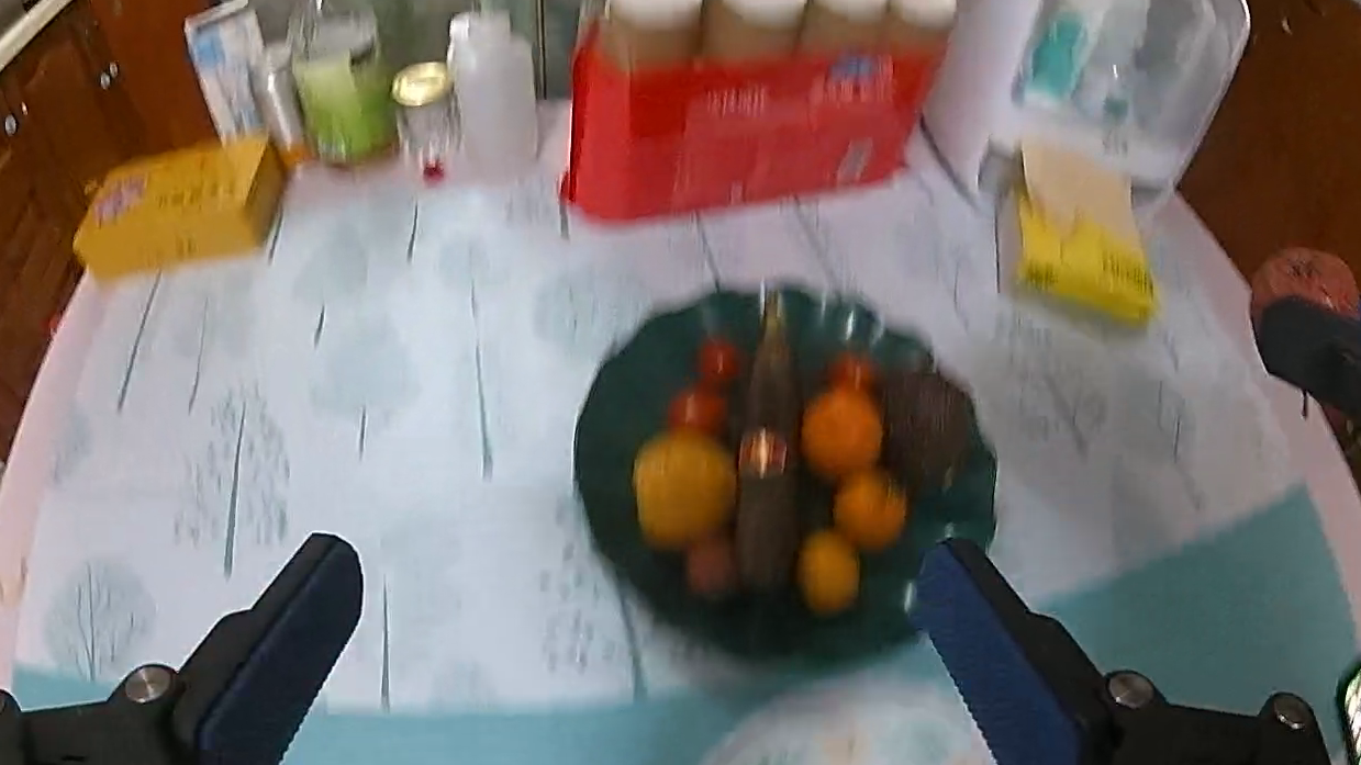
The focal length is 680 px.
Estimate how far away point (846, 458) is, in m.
0.34
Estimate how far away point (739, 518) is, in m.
0.32
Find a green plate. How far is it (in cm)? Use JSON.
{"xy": [634, 387], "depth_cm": 39.0}
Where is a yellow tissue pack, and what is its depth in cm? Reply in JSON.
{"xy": [1067, 229], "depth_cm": 42.6}
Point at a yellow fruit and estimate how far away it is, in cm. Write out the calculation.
Pixel: (682, 477)
Endpoints: (677, 430), (693, 542)
Size in pixels = √((693 − 677)² + (542 − 430)²) = 113 px
Physical size ≈ 5.6 cm
Distance from the camera = focal length × physical size ÷ size in pixels = 680 × 5.6 ÷ 113 = 33.7 cm
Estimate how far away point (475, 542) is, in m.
0.35
